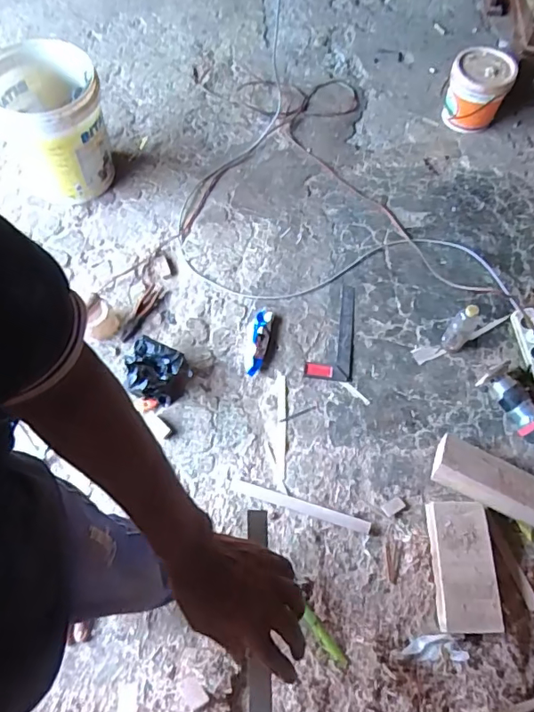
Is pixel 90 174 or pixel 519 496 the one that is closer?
pixel 519 496

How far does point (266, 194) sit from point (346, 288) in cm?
42.9

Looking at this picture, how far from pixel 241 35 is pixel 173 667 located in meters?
2.000

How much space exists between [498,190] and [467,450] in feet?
2.914

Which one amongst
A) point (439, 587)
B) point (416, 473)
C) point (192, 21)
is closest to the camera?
point (439, 587)

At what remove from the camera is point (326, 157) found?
166.2 cm

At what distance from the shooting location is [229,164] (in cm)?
166.9

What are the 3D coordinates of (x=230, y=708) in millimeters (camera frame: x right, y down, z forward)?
(-72, 689, 1023)

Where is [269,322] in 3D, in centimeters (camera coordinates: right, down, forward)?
(0.6, -9.4, 141.4)

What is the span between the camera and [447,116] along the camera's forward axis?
1.702 m

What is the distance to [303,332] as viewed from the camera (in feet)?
4.672

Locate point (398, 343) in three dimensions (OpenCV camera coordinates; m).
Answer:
(0.366, -0.035, 1.414)

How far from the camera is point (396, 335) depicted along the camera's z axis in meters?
1.423

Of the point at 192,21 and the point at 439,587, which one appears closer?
the point at 439,587

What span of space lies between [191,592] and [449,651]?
0.837 m

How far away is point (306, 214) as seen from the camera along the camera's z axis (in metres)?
1.568

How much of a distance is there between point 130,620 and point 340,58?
187.9 cm

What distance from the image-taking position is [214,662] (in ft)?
3.525

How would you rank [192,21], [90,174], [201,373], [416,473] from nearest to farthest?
1. [416,473]
2. [201,373]
3. [90,174]
4. [192,21]

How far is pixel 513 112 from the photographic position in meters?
1.765

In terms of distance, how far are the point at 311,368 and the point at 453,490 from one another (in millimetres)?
460

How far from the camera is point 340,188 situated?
5.335ft
